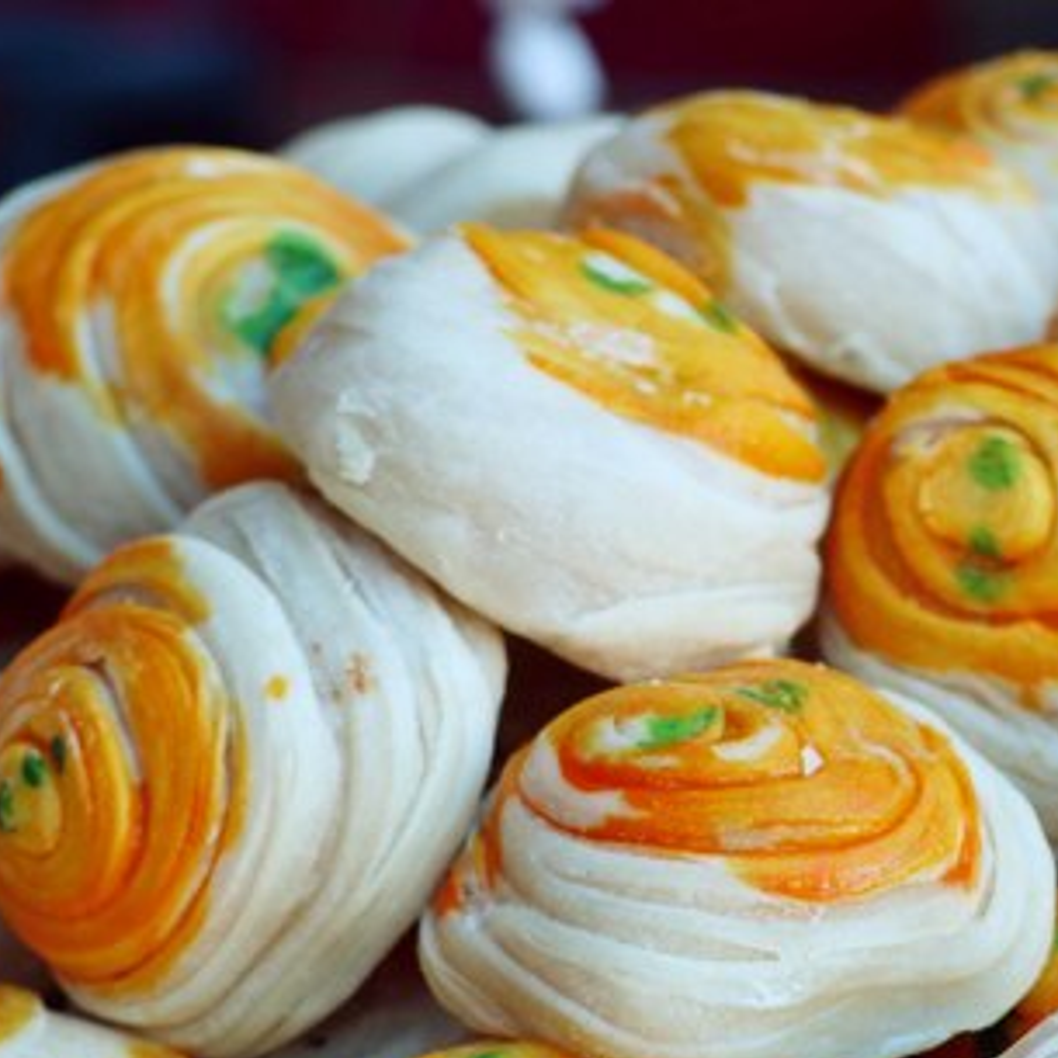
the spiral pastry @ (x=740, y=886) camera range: 50.0 cm
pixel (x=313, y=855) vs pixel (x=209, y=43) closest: Pixel (x=313, y=855)
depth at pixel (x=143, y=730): 52.9 cm
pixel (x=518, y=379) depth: 53.8 cm
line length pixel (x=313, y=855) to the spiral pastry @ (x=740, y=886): 6.0 cm
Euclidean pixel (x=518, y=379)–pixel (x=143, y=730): 6.3 cm
